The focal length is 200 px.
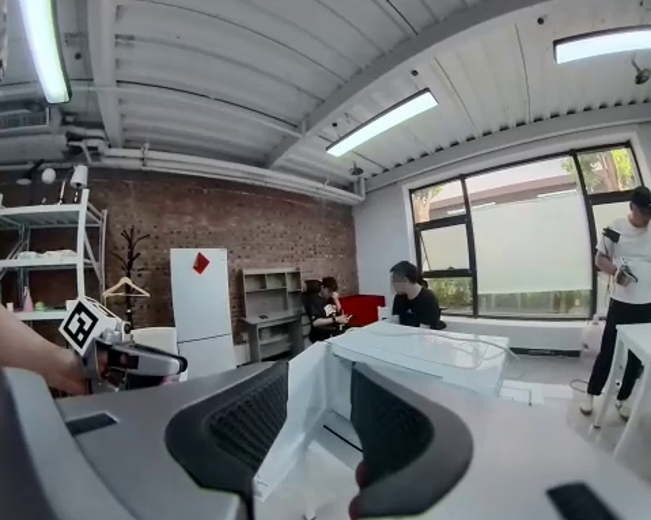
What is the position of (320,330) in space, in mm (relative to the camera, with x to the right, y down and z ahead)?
(-63, 827, 2317)

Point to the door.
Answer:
[290,425]

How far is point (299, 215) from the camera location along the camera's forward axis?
3358mm

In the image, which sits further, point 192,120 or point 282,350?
point 282,350

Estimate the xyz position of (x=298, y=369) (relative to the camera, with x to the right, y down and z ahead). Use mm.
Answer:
(-68, 277, 475)

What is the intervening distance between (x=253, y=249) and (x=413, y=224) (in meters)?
2.762

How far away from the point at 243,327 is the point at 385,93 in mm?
3248

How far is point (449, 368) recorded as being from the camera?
347 mm

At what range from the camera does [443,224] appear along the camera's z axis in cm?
314.1

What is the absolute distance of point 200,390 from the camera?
6.0cm

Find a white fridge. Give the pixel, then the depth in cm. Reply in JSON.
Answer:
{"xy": [200, 308], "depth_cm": 174.9}

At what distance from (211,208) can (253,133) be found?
3.581ft

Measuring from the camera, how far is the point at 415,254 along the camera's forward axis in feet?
11.157

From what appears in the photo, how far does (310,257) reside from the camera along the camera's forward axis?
344.1cm

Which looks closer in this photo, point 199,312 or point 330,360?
point 330,360

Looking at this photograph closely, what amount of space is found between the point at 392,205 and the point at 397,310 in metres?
2.278

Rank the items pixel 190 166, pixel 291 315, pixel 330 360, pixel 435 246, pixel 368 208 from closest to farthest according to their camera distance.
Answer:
1. pixel 330 360
2. pixel 190 166
3. pixel 291 315
4. pixel 435 246
5. pixel 368 208

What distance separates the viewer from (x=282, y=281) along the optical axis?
2.967m

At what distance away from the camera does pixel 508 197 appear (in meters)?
2.350
